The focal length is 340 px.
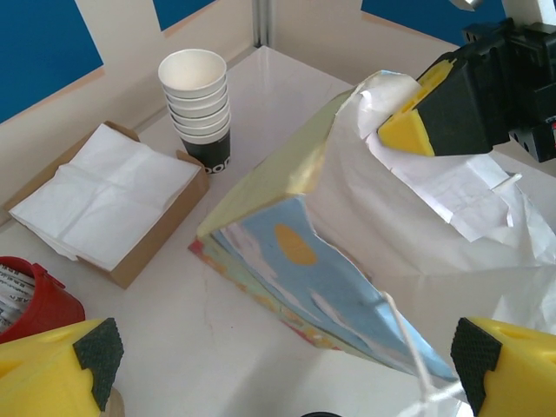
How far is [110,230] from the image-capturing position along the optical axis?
18.68 inches

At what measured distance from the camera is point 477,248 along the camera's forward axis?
0.29 metres

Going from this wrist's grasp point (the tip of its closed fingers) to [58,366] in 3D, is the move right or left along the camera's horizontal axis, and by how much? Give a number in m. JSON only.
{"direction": "left", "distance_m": 0.047}

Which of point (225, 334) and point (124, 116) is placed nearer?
point (225, 334)

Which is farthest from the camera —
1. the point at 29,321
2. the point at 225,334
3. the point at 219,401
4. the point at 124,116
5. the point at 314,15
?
the point at 314,15

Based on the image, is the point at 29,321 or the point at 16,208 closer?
the point at 29,321

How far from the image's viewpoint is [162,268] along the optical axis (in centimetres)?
49.3

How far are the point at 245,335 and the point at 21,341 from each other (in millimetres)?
390

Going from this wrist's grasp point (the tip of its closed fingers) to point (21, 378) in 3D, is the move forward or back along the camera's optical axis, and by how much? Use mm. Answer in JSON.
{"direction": "back", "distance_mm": 31}

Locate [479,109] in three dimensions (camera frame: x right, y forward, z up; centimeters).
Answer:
(12.1, 20.4, 5.9)

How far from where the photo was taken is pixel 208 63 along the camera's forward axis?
460 mm

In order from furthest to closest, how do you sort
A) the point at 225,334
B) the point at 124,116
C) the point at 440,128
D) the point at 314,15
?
the point at 314,15
the point at 124,116
the point at 225,334
the point at 440,128

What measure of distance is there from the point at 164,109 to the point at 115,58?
14.6cm

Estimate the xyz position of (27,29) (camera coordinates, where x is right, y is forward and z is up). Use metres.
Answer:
(-0.328, 0.442, 0.233)

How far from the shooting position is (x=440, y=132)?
0.22 m

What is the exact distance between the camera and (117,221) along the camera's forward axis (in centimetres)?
48.4

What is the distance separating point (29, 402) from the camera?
2.48 inches

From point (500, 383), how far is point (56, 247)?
523 mm

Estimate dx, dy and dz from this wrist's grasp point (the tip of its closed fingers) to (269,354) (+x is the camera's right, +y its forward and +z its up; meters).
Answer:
(-0.013, 0.337, -0.151)

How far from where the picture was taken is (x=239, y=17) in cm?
75.4

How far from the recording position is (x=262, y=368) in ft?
1.38

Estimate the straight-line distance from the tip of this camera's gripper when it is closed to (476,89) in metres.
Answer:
0.19

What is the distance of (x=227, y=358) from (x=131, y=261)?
0.594ft

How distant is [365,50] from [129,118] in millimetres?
496

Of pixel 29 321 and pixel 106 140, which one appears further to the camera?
pixel 106 140

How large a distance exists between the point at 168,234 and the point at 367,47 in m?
0.54

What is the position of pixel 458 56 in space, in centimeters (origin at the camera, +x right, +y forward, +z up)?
(11.3, 21.3, 9.5)
